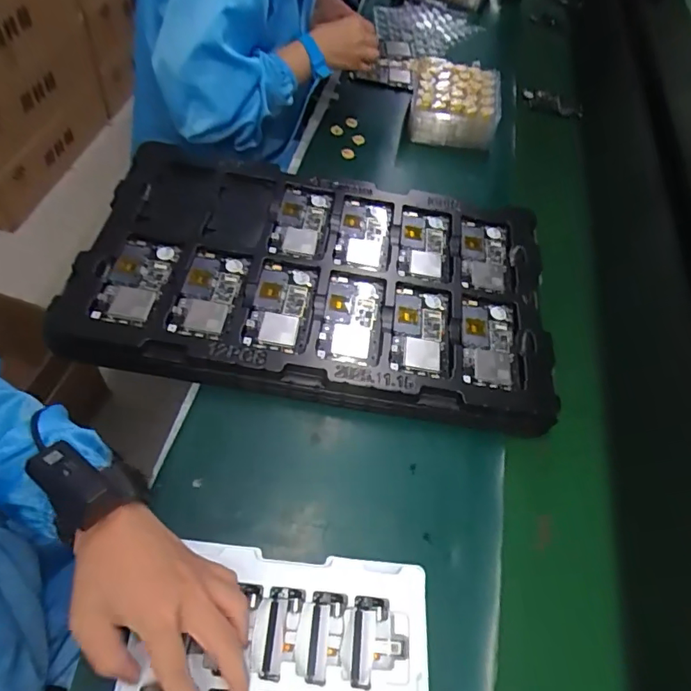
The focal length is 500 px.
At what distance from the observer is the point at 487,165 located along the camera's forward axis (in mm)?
844

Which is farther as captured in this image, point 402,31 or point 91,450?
point 402,31

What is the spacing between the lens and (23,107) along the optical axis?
4.665 feet

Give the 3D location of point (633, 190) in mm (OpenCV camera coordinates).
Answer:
(512, -276, 890)

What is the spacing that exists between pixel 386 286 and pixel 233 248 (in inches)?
7.62

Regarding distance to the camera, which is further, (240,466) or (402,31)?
(402,31)

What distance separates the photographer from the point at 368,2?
45.08 inches

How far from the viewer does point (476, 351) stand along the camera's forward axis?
584 mm

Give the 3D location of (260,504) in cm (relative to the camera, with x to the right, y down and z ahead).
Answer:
(-8.5, 15.8, 49.6)

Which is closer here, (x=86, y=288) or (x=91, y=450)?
(x=91, y=450)

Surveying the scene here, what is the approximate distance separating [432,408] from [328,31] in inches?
22.37

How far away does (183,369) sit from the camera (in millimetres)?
534

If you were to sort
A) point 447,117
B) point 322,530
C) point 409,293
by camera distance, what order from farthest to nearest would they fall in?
point 447,117 → point 409,293 → point 322,530

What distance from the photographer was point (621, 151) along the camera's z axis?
93.4 cm

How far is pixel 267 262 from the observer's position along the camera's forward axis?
0.617 metres

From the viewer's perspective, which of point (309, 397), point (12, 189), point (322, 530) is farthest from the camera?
point (12, 189)

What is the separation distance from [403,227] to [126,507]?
1.555ft

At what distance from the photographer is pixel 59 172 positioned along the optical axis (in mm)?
1603

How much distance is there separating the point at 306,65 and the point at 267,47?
0.205 ft

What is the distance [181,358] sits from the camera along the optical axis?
1.734 feet

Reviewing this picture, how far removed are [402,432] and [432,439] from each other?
34 millimetres

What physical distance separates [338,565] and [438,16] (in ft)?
3.567

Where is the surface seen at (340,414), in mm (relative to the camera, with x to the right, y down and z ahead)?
(-5, 78, 566)
